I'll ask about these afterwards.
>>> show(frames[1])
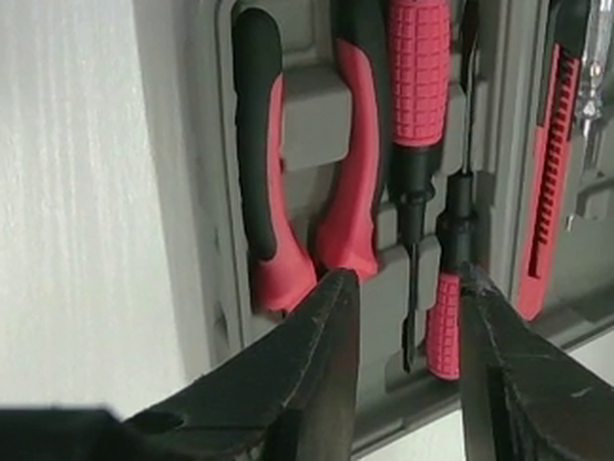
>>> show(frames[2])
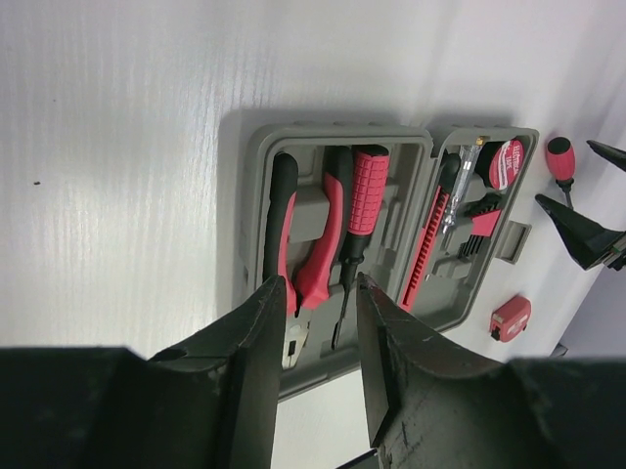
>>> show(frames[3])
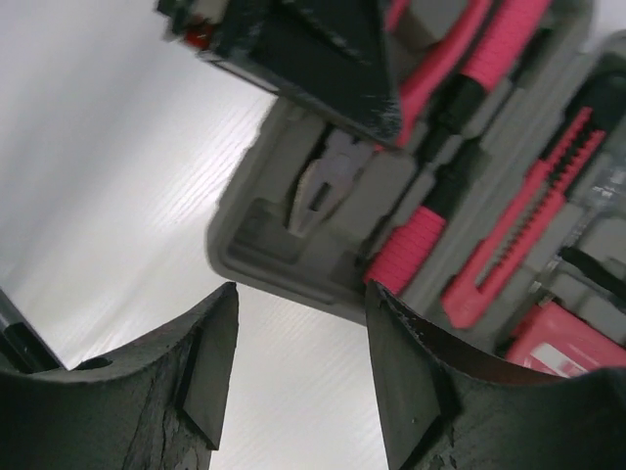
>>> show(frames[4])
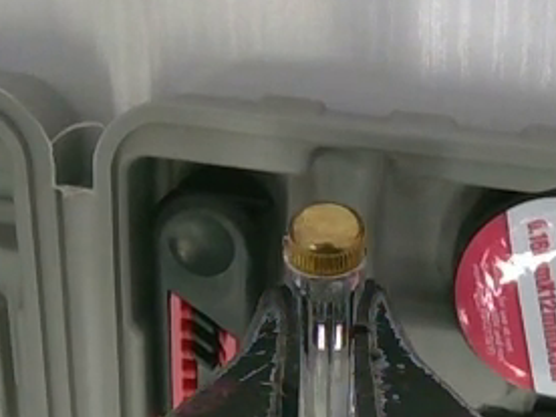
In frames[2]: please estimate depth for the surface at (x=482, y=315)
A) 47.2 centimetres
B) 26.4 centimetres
A
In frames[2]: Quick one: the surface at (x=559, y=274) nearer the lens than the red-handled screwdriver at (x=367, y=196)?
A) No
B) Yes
A
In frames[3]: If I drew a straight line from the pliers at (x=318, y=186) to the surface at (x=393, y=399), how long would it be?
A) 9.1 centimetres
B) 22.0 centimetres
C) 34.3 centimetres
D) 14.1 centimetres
A
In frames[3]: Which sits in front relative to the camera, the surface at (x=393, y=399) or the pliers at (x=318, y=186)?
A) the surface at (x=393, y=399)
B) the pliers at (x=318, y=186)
A
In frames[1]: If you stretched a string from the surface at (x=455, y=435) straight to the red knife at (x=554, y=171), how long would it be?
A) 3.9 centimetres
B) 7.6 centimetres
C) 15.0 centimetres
C
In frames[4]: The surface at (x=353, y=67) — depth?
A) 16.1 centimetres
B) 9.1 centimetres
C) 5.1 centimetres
A
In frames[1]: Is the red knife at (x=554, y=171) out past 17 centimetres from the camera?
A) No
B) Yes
B
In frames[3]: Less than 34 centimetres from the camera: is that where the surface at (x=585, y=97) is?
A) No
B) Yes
B
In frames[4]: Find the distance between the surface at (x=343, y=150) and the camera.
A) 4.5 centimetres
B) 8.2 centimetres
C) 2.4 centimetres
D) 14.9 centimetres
D
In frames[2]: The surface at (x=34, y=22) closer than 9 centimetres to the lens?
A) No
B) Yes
A
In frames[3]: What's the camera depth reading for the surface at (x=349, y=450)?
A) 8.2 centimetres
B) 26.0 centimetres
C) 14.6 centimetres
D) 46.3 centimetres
B
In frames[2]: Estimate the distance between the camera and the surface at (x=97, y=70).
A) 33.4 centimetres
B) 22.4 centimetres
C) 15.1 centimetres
C
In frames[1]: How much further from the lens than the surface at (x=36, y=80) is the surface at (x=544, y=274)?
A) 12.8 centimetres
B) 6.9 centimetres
A
